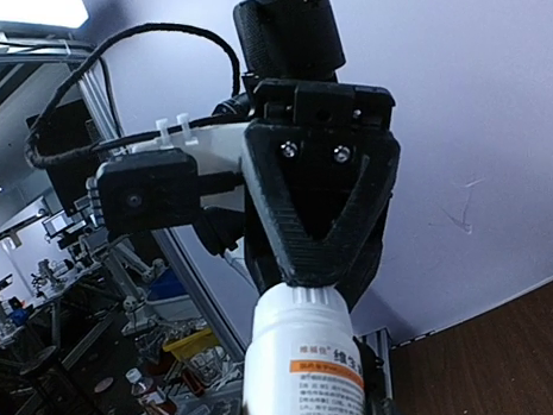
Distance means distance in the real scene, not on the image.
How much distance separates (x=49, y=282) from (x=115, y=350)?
979 mm

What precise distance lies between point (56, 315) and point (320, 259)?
3853 millimetres

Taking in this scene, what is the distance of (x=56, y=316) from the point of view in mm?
3240

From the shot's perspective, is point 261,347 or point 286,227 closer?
point 261,347

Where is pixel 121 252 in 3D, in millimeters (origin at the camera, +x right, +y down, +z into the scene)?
(-532, 155, 1318)

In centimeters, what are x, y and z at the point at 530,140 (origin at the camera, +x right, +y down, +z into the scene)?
(43.1, -11.3, 58.5)

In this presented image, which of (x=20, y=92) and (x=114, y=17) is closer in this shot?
(x=114, y=17)

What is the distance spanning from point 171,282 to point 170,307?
0.067m

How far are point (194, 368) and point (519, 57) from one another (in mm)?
935

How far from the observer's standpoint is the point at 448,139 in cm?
61.5

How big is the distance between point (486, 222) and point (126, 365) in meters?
3.409

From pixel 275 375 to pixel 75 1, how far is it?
674 mm

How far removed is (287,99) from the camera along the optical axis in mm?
180

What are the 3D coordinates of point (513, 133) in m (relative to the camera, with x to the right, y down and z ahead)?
(0.396, -0.123, 0.589)

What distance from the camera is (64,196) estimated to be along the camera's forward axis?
0.759m

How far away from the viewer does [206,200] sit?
8.11 inches

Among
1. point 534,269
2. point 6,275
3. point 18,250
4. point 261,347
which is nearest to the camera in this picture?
point 261,347

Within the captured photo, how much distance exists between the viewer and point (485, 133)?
599mm

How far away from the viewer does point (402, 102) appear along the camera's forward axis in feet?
2.006

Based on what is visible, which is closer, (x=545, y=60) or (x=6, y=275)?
(x=545, y=60)

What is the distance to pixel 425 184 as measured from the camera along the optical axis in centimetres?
64.4

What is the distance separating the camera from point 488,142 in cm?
60.2

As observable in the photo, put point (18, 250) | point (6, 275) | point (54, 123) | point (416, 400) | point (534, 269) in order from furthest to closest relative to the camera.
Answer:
point (18, 250), point (6, 275), point (54, 123), point (534, 269), point (416, 400)
